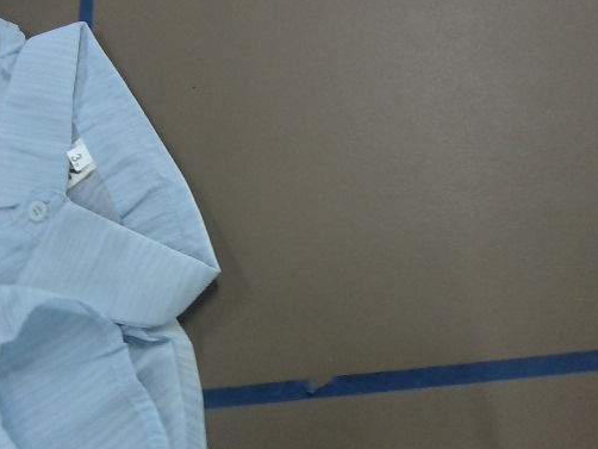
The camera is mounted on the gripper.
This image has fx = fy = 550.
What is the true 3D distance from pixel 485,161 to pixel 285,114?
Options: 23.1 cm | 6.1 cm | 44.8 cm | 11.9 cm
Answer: 11.9 cm
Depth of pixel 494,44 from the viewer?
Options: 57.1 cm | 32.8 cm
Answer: 32.8 cm
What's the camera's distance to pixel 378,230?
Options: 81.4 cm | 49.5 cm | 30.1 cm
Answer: 30.1 cm
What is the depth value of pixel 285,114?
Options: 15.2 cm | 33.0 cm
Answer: 33.0 cm
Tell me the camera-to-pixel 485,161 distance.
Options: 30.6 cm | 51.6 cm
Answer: 30.6 cm
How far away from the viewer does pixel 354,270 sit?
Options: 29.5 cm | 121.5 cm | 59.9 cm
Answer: 29.5 cm
